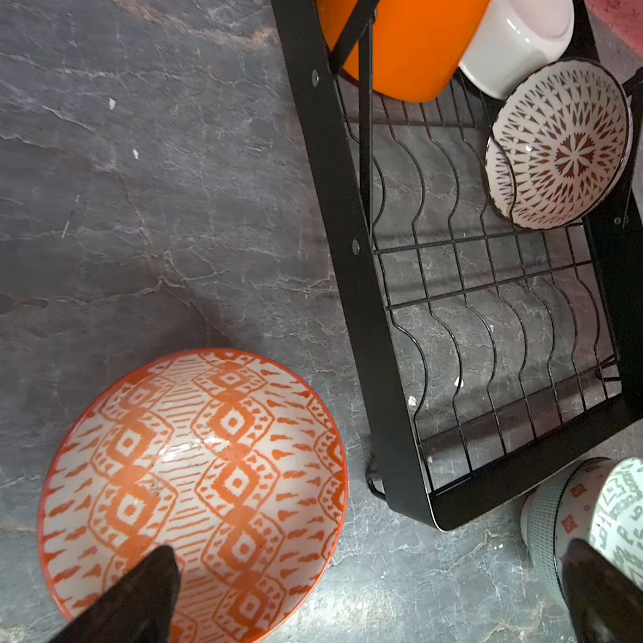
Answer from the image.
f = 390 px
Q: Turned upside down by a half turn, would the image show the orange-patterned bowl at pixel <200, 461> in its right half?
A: Yes.
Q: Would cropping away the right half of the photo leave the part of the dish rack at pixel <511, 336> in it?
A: No.
